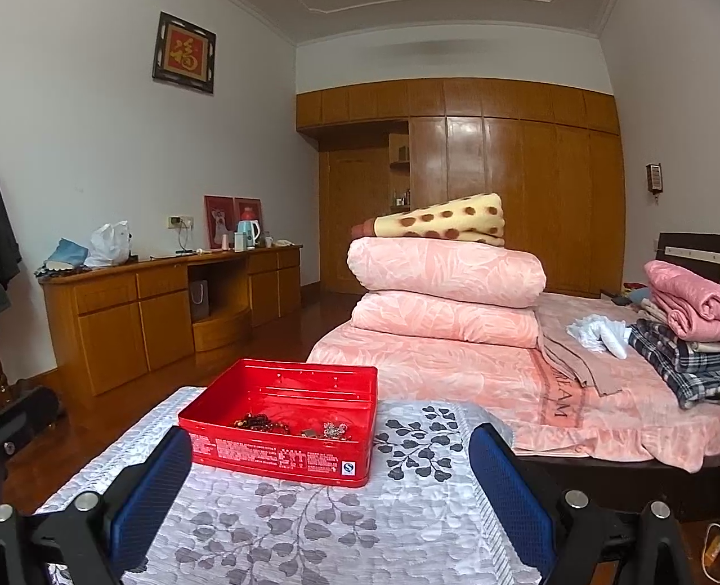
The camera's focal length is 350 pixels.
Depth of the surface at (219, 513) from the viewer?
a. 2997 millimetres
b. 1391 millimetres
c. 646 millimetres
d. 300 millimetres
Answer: d
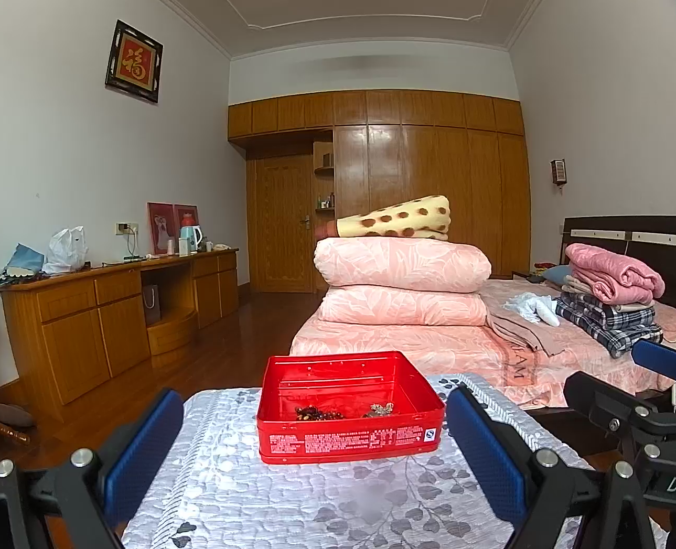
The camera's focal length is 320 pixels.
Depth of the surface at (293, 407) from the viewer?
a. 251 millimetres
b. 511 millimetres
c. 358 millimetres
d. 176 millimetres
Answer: b
